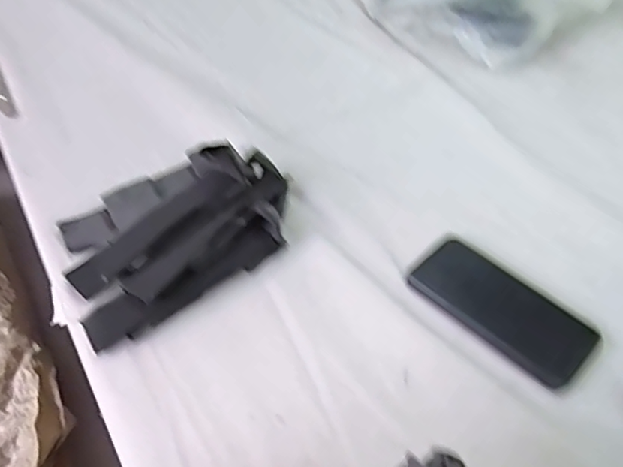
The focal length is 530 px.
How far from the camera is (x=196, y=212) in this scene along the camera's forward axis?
0.521m

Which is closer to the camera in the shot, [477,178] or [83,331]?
[83,331]

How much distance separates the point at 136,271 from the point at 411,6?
1.875 ft

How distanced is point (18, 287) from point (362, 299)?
1268mm

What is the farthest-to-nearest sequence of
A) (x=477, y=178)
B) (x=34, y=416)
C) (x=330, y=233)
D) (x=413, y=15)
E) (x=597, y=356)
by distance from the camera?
(x=34, y=416) → (x=413, y=15) → (x=477, y=178) → (x=330, y=233) → (x=597, y=356)

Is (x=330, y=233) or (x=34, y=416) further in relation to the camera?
(x=34, y=416)

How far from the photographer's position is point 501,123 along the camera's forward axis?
0.658 metres

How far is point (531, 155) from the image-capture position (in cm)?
62.9

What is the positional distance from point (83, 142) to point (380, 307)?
40.0 cm

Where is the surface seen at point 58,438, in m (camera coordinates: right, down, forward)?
(-0.473, 0.383, 0.987)

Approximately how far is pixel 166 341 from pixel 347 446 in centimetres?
17.7

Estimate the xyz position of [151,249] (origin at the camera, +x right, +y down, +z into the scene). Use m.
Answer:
(-0.150, 0.015, 0.495)

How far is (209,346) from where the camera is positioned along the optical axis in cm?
45.8

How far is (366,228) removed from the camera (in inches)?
21.20

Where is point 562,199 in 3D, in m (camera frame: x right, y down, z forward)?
(0.280, -0.038, 0.590)

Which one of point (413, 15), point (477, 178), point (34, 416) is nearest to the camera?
point (477, 178)

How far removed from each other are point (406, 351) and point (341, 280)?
0.296ft

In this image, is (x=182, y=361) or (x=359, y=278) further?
(x=359, y=278)

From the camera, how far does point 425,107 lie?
0.670 meters

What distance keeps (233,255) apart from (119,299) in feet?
0.356

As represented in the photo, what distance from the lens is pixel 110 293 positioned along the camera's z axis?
0.478 m

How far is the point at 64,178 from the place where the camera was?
59.5 cm

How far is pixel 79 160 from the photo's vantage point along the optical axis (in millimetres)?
613
